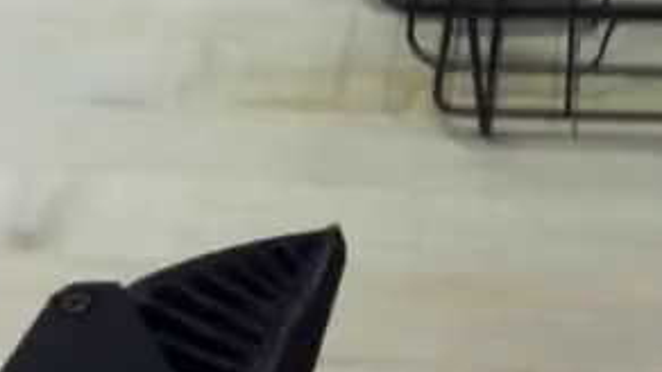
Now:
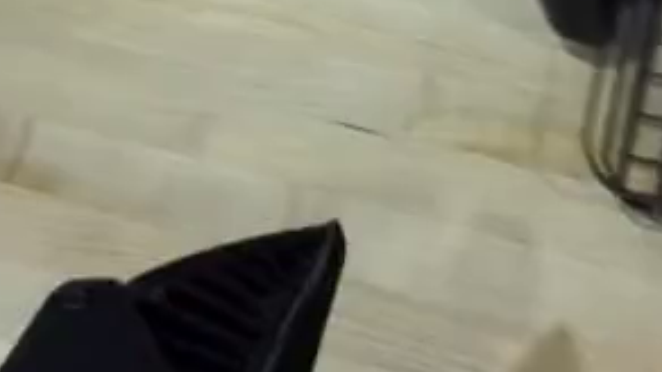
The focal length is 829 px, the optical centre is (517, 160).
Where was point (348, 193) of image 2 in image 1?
[105, 169]
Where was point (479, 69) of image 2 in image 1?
[268, 32]
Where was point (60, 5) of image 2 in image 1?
out of view
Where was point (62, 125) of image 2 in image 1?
out of view
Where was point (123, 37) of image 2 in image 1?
out of view
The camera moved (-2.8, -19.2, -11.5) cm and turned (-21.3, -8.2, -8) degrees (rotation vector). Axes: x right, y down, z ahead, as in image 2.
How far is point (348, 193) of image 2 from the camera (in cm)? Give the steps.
Match in image 1: (105, 169)
Lens distortion: small
Without the rotation = (105, 169) rotated by (21.3, 8.2, 8) degrees = (244, -196)
Parallax in y = -196 - 193 = -389 px
Pixels from centre = -196 - 160 = -356 px
Depth = (focal length · move down - pixels from centre · move ahead) / parallax = (829 · (-19.2) - (-356) · (-11.5)) / (-389) = (-15916.8 - 4094) / (-389) = -20010.8 / (-389) = 51.4 cm
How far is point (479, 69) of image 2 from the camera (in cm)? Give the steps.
Match in image 1: (268, 32)
Lens distortion: small
Without the rotation = (268, 32) rotated by (21.3, 8.2, 8) degrees = (413, -340)
Parallax in y = -340 - 69 = -409 px
Pixels from centre = -340 - 160 = -500 px
Depth = (focal length · move down - pixels from centre · move ahead) / parallax = (829 · (-19.2) - (-500) · (-11.5)) / (-409) = (-15916.8 - 5750) / (-409) = -21666.8 / (-409) = 53.0 cm
